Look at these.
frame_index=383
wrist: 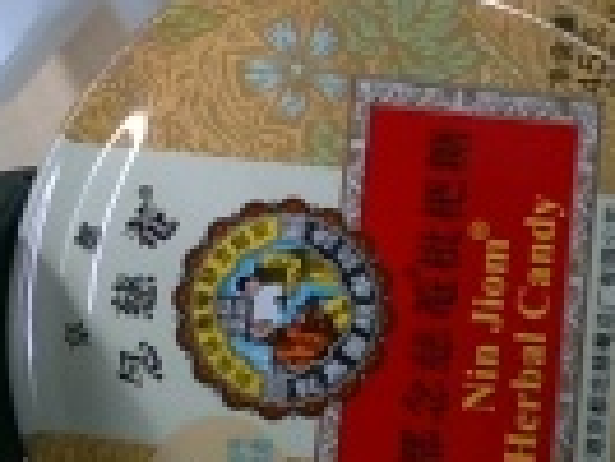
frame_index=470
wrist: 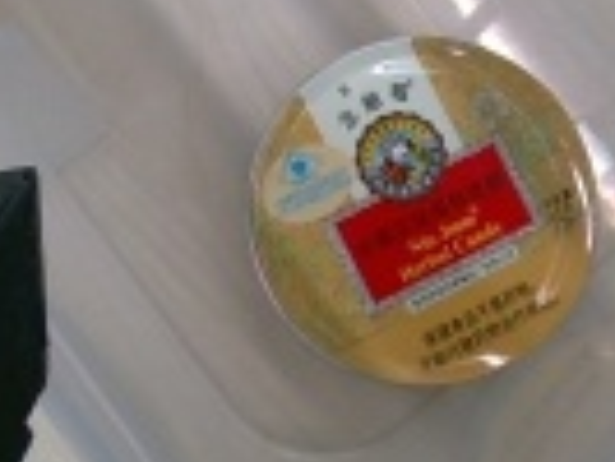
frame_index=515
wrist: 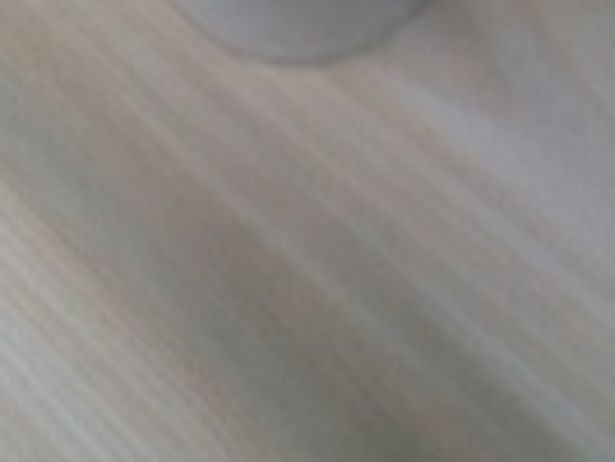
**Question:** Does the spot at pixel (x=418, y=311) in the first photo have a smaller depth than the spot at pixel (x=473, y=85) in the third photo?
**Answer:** Yes

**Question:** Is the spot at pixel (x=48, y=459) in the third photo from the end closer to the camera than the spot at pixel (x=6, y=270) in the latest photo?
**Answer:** Yes

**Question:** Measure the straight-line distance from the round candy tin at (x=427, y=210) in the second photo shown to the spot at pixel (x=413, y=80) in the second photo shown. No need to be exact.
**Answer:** Roughly 26mm

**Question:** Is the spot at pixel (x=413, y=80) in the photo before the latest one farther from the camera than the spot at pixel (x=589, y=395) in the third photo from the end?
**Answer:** Yes

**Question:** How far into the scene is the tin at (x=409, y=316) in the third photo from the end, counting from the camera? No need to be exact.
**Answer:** Roughly 81mm

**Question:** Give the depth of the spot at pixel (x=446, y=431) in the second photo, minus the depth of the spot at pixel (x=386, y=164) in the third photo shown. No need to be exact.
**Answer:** 37mm

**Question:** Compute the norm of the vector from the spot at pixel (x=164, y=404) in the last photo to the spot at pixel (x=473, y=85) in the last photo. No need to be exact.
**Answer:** Roughly 84mm

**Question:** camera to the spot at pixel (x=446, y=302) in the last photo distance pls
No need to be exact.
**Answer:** Roughly 188mm

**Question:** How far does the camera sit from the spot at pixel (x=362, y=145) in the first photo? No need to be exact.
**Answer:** Roughly 81mm

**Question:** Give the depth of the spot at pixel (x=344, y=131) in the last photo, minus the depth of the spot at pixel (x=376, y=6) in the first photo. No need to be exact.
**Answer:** 111mm

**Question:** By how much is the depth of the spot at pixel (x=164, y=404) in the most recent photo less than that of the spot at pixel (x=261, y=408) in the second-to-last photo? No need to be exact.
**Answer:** 41mm

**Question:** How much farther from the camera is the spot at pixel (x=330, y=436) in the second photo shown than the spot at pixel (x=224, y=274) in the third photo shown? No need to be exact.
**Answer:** 39mm

